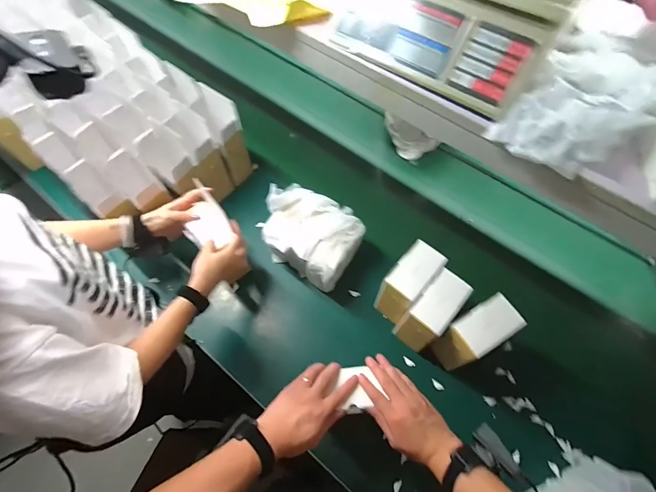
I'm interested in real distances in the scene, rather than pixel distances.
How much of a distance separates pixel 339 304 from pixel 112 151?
0.603 m

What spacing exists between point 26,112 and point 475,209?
3.972 feet

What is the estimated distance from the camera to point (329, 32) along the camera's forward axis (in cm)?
49.9

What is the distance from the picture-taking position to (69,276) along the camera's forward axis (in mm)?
456

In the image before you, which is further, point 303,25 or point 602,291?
point 602,291

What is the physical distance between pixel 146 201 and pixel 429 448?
0.698m

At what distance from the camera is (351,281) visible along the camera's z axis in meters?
0.813

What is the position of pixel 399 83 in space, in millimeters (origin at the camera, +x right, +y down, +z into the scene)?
(100, -228, 478)

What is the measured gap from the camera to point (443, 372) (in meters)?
0.725

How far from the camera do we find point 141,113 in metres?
0.750

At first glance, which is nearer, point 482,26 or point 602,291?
point 482,26

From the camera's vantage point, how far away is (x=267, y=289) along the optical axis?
814 mm

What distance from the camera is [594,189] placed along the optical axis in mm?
391

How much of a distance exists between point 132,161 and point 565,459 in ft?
3.538

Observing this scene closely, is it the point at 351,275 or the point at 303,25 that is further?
the point at 351,275

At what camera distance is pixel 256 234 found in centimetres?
86.8

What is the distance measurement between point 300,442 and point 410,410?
16.9 cm

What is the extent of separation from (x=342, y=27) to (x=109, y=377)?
0.578 meters

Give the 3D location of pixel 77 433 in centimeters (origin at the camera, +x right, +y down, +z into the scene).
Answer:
(-30.0, 22.5, 40.6)

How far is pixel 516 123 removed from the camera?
0.406 m

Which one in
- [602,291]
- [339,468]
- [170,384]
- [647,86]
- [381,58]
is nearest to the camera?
[647,86]

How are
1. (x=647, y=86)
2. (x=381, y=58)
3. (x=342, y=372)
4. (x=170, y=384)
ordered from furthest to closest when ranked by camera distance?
(x=170, y=384) → (x=342, y=372) → (x=381, y=58) → (x=647, y=86)

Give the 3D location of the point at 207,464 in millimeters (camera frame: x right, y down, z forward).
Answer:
(-148, 269, 417)
